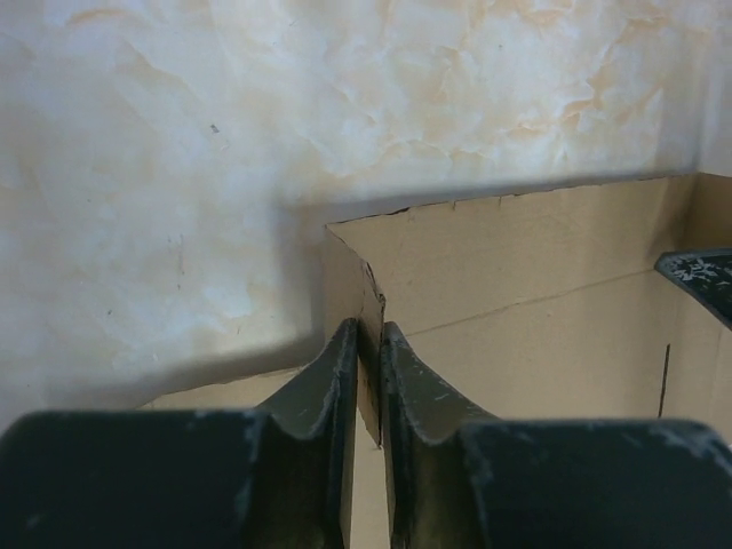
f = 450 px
how far between pixel (372,388) and pixel (173,183)
[cm] -> 10.4 cm.
Which is closest to the camera between pixel (392,211) and pixel (25,172)? -> Pixel (25,172).
I'm checking: pixel (182,221) further than 23 cm from the camera? -> No.
